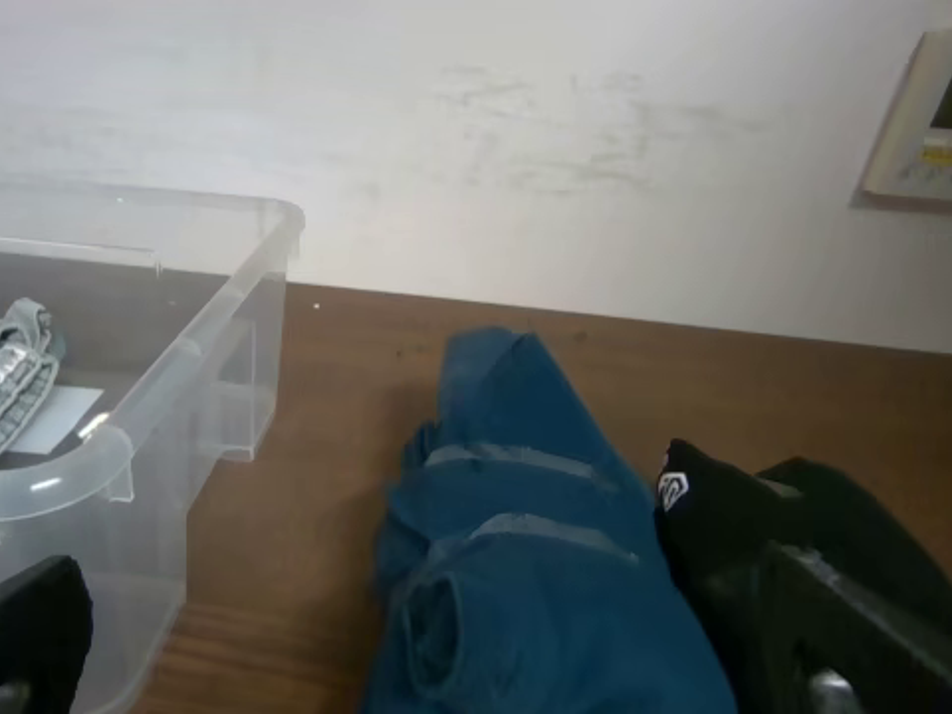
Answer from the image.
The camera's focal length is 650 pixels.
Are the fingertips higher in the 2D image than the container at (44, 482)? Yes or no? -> No
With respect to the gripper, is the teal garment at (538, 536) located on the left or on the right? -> right
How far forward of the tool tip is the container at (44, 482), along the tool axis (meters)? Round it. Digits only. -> 0.07
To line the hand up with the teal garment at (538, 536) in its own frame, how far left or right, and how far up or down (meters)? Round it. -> right: 0.05 and down: 0.09
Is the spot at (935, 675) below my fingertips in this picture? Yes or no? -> Yes
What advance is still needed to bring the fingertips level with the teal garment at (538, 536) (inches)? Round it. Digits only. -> 5
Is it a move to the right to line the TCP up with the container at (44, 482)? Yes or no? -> No
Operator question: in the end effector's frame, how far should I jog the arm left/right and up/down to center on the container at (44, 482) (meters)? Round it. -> left: 0.10 and down: 0.03
